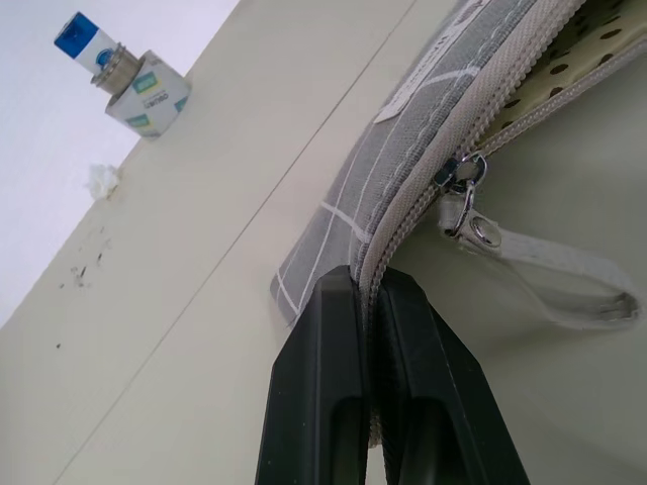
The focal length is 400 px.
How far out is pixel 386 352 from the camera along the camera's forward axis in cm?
6.8

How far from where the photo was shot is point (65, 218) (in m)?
0.57

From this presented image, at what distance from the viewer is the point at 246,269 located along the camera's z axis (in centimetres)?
23.2

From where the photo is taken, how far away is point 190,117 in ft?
1.48

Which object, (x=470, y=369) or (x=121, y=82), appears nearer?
(x=470, y=369)

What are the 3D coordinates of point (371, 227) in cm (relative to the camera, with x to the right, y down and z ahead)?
(1.0, -0.3, 8.0)

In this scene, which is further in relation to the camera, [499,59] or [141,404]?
[141,404]

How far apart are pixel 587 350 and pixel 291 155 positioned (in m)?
0.20

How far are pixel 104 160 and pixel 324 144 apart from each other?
448 mm

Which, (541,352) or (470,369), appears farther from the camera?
(541,352)

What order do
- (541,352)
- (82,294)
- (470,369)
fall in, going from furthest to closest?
(82,294)
(541,352)
(470,369)

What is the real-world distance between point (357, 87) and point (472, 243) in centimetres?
18.4

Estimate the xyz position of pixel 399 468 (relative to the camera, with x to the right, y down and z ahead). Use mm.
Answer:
(12, 37, 65)

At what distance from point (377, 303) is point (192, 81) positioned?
524 mm

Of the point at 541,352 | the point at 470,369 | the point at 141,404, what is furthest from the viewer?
the point at 141,404

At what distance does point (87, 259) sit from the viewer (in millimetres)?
464

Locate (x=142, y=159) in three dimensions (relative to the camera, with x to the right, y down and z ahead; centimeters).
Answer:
(-22.8, -10.6, 50.2)

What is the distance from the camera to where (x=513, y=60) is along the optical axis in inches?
3.00

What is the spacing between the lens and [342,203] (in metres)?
0.12

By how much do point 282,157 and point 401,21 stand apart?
0.365 ft

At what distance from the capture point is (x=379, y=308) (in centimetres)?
7.4

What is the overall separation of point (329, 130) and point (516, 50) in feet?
0.57

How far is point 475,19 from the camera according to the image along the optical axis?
86 millimetres
